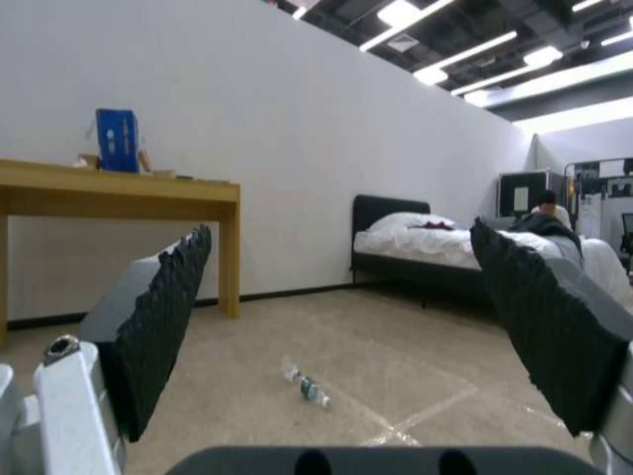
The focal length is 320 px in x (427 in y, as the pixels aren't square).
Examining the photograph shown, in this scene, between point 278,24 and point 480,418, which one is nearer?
point 480,418

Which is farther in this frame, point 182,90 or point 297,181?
point 297,181

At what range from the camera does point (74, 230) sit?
2262mm

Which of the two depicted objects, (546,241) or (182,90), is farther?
(182,90)

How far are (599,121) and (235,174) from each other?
629.6cm

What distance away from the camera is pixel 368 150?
12.653 feet

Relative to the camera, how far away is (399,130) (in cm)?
415.5

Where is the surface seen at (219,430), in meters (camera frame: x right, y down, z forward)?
(-0.358, 0.528, 1.171)

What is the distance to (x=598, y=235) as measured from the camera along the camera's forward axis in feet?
15.479

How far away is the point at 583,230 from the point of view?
15.798ft

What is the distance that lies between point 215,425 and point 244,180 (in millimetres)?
1987

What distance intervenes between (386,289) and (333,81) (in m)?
1.854

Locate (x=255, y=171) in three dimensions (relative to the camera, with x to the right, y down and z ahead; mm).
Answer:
(-576, -462, 2998)

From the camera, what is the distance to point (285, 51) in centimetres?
315.8

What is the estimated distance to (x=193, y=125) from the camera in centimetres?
265.9

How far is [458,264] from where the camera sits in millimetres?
2652

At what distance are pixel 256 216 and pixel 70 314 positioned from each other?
1.495m
